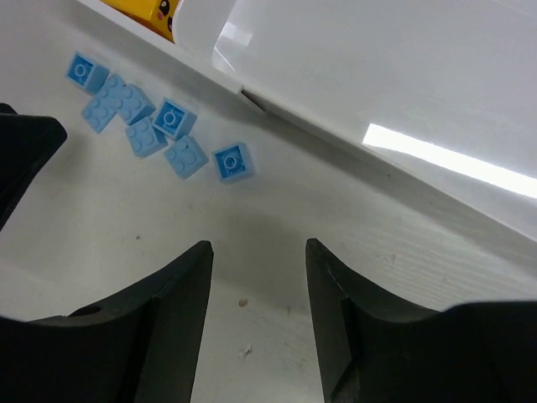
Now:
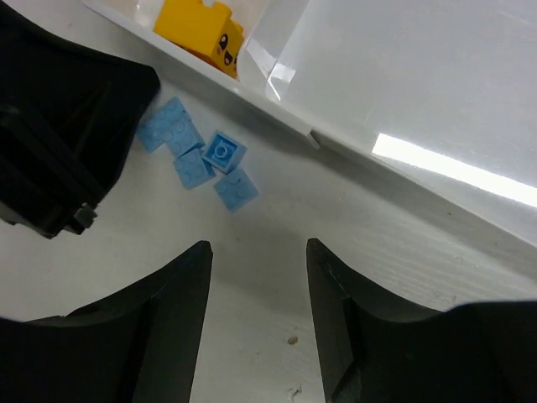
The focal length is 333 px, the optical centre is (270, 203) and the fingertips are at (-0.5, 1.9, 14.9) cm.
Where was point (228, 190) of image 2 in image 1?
[177, 156]
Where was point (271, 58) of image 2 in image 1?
[216, 22]
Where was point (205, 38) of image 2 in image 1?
[144, 2]
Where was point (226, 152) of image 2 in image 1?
[175, 119]
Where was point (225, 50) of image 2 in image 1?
[167, 16]
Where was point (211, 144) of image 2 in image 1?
[160, 112]
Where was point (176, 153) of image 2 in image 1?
[126, 120]
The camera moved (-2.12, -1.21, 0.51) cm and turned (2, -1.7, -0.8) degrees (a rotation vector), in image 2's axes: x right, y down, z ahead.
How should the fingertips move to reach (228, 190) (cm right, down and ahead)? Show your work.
In image 1: (177, 156)
Lens distortion: small
With the camera's turn undone = (177, 156) rotated by (-2, 1.7, 0.8) degrees = (189, 167)
Shift in x = 189 - 228 = -39 px
Pixels from centre = 189 - 270 = -81 px
Depth = (focal length * move right - pixels from centre * move ahead) / shift = (333 * (-2.12) - (-81) * 0.51) / (-39) = (-705.96 - (-41.31)) / (-39) = -664.65 / (-39) = 17.0 cm
Right of the camera = (x - centre x) * depth / focal length = (228 - 270) * 17.0 / 333 = -2.1 cm
Down from the camera = (y - centre y) * depth / focal length = (190 - 203) * 17.0 / 333 = -0.7 cm
Offset = (right, down, depth) - fingertips = (-2.1, -0.7, 17.0) - (-0.5, 1.9, 14.9) = (-1.6, -2.6, 2.1) cm
Between the fingers? no
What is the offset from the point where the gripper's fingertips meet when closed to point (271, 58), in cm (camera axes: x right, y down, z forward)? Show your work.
In image 1: (216, 22)
Lens distortion: small
With the camera's turn undone = (216, 22) rotated by (-2, 1.7, 0.8) degrees = (229, 37)
Shift in x = 229 - 271 = -42 px
Pixels from centre = 229 - 270 = -41 px
Depth = (focal length * move right - pixels from centre * move ahead) / shift = (333 * (-2.12) - (-41) * 0.51) / (-42) = (-705.96 - (-20.91)) / (-42) = -685.05 / (-42) = 16.3 cm
Right of the camera = (x - centre x) * depth / focal length = (271 - 270) * 16.3 / 333 = 0.0 cm
Down from the camera = (y - centre y) * depth / focal length = (58 - 203) * 16.3 / 333 = -7.1 cm
Offset = (right, down, depth) - fingertips = (0.0, -7.1, 16.3) - (-0.5, 1.9, 14.9) = (0.5, -9.0, 1.4) cm
Between the fingers? no
